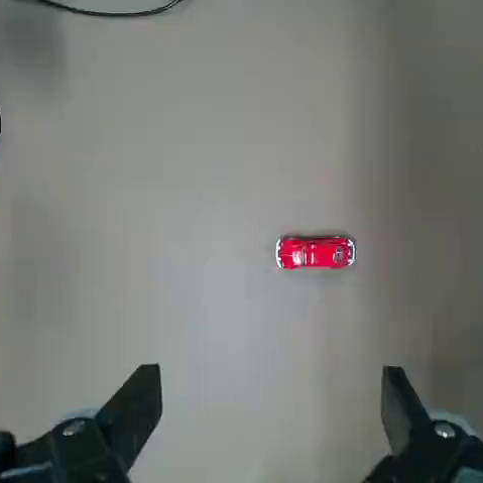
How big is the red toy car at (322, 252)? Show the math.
Physical size ≈ 11.7 cm
Edges: (276, 252), (355, 252)
Apparent size = 355 − 276 = 79 px
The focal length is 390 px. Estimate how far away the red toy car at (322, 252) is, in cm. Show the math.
Depth = focal length × physical size / apparent size = 390 × 11.7 / 79 = 57.8 cm
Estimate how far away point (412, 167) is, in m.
0.580
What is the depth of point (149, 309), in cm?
62.7
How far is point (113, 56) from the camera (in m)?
0.570
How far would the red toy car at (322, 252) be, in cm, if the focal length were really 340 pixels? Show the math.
Depth = focal length × physical size / apparent size = 340 × 11.7 / 79 = 50.4 cm
